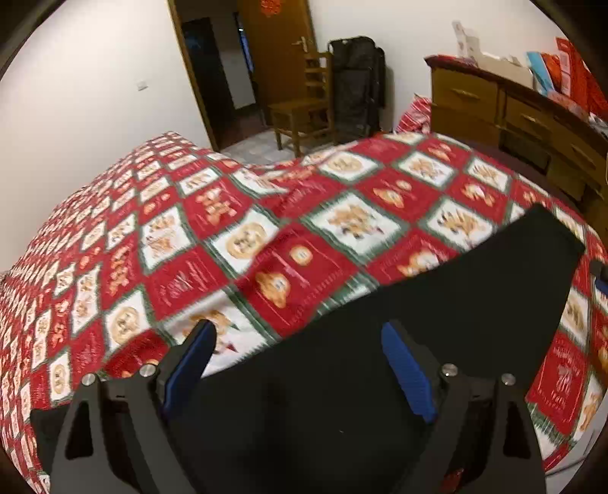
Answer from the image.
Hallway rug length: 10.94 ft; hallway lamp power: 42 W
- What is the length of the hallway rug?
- 10.94 ft
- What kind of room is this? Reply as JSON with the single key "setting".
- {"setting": "bedroom"}
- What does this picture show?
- A bedroom with a bed under a red, white and green patchwork-style cover, a black cloth spread across it, and gripper jaws with blue pads in the foreground.
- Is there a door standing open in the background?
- Yes, a door is open at the back of the room.
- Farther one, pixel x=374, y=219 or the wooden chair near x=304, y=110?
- the wooden chair near x=304, y=110
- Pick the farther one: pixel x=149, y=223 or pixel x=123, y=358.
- pixel x=149, y=223
